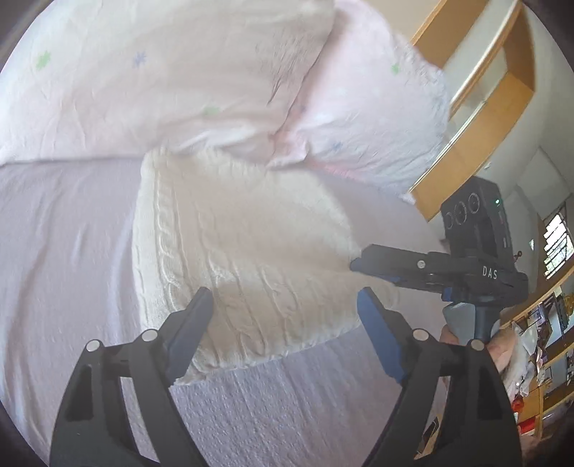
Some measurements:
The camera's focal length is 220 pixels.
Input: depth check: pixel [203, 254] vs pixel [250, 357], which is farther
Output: pixel [203, 254]
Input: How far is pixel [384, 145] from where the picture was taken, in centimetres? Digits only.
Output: 39.5
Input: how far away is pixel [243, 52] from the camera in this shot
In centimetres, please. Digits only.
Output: 19.8
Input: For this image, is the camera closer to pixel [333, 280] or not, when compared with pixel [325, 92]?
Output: yes
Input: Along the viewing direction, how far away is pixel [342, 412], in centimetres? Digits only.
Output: 15.6
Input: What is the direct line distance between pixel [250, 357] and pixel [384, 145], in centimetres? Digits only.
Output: 44.1
